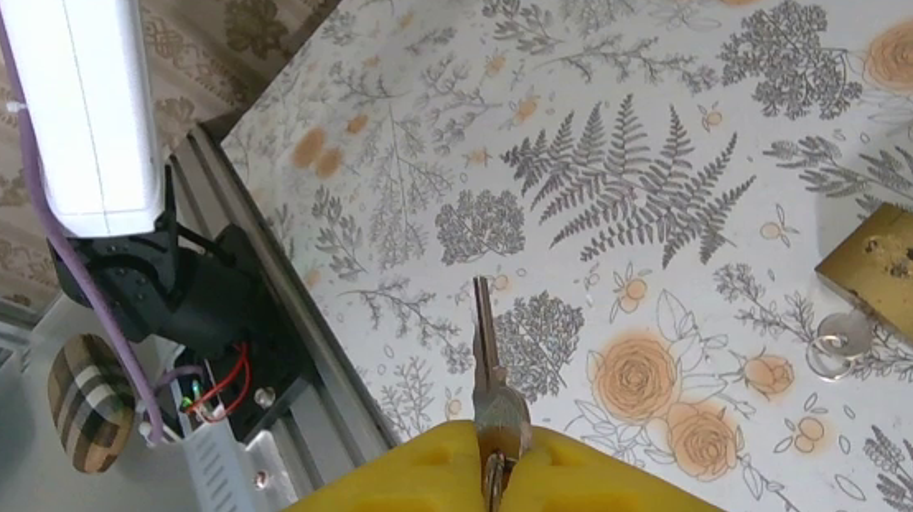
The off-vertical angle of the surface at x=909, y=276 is 85 deg.
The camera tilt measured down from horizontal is 45 deg.
